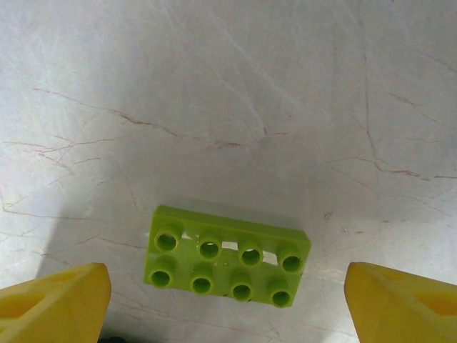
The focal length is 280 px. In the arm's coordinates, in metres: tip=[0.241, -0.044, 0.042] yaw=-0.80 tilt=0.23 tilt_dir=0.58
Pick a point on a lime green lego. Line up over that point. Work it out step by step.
Lime green lego: at (202, 254)
Spot straight below the gripper: (224, 253)
Gap right in the image: about -0.008 m
Gap up in the image: about 0.002 m
Image right, in the arm's axes = (cos(yaw), sin(yaw)) = (cos(-0.80), sin(-0.80)) = (0.697, -0.717)
Image up, in the arm's axes = (-sin(yaw), cos(yaw)) = (0.717, 0.697)
Move = gap right * image right + gap up * image up = -0.008 * (0.697, -0.717) + 0.002 * (0.717, 0.697) = (-0.004, 0.007) m
New position = tip + move = (0.241, -0.044) + (-0.004, 0.007) = (0.237, -0.037) m
Distance to move = sqrt((-0.004)^2 + 0.007^2) = 0.008 m
Lined up already (within 0.02 m)? 0.008 < 0.02, so yes
